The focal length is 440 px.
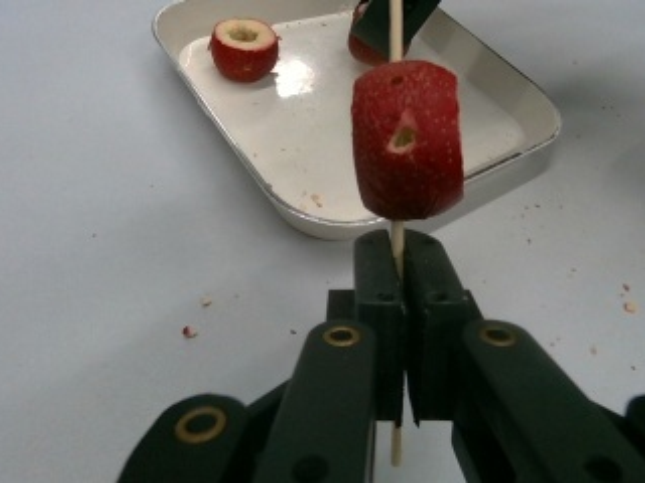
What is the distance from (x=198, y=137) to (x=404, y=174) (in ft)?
0.419

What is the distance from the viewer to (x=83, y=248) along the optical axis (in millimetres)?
147

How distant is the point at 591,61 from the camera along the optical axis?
0.885 feet

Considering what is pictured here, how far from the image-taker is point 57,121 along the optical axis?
17.8 centimetres

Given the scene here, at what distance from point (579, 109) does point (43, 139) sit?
260 mm

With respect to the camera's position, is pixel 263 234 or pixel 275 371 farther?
pixel 263 234

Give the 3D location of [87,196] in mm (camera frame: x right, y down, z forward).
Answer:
(-82, -16, 159)

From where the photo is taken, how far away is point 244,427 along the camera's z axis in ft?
0.184

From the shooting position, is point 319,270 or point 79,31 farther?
point 79,31

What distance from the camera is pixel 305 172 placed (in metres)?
0.175

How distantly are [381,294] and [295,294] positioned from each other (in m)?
0.071

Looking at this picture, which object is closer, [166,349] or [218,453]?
[218,453]

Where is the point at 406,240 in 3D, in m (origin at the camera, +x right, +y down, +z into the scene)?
(0.018, 0.000, 0.095)

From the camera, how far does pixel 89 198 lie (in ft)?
0.520

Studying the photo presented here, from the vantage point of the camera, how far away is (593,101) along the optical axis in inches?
9.55

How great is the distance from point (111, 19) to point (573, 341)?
252 mm

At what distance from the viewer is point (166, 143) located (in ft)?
0.586

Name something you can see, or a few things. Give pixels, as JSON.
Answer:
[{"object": "thin wooden skewer", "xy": [396, 25]}]
